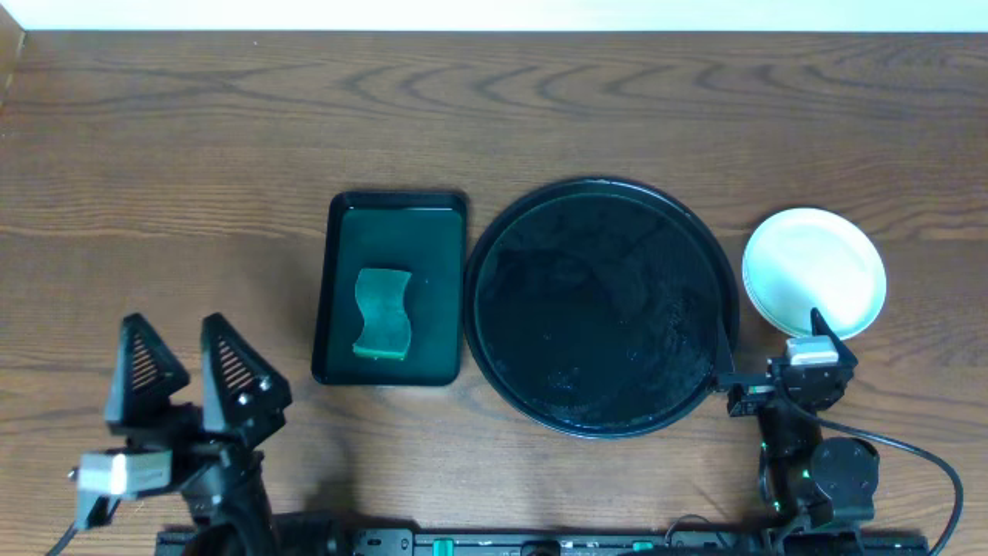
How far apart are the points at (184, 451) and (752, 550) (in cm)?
53.7
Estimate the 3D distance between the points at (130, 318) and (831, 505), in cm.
57.1
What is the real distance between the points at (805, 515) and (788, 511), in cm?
1.5
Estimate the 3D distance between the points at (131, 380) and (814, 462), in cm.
54.7
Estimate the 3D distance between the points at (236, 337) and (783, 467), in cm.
51.0
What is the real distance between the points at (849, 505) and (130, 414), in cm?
56.8
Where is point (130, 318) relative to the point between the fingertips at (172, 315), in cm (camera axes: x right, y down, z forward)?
-3.6, 0.3, 1.2
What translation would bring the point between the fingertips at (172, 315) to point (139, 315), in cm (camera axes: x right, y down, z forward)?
-3.3, 0.1, 1.9
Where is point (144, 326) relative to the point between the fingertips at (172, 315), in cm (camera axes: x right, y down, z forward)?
-3.1, 0.9, 2.3
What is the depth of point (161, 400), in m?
0.539
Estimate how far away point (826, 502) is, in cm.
59.3
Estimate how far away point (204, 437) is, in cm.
51.2
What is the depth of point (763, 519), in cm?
71.2
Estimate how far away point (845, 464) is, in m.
0.594
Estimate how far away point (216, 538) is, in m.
0.497
